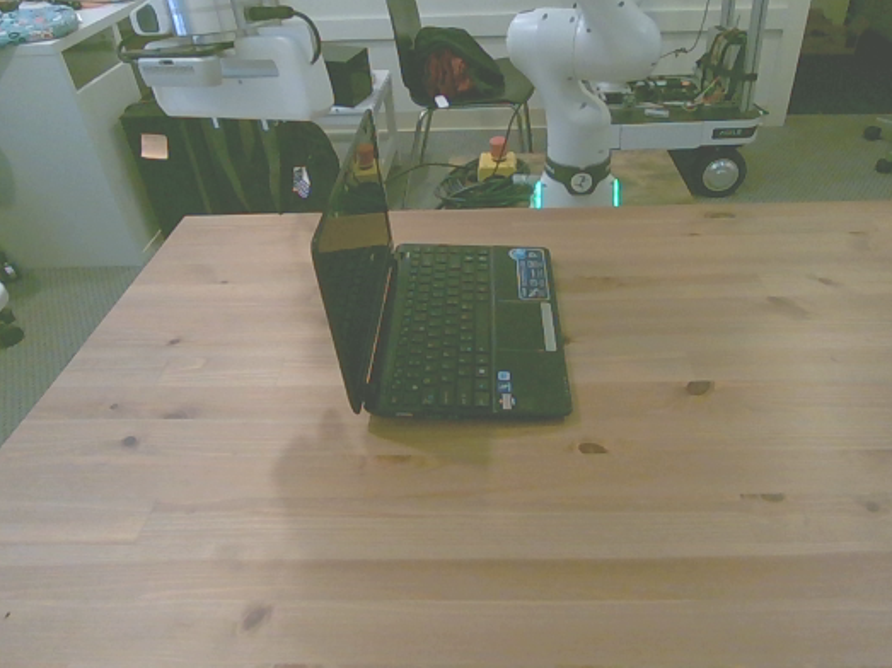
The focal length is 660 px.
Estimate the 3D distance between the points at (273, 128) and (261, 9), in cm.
10.4
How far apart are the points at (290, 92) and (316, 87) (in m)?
0.023
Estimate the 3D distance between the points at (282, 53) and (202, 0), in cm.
7.6
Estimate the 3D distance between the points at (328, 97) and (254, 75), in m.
0.067
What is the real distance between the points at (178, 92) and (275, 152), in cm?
11.5
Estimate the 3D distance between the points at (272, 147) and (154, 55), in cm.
14.2
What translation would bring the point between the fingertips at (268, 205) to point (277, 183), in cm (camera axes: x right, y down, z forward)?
2.0, -1.9, -3.5
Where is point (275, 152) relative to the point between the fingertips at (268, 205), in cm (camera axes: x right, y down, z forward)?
2.3, -4.6, -5.2
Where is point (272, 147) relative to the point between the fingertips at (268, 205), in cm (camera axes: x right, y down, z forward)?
2.0, -5.0, -5.3
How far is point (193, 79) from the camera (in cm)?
62.2
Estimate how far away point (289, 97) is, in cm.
57.9
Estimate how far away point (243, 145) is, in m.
0.667
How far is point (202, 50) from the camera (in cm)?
58.2
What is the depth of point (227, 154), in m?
0.655
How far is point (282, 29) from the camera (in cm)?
55.8
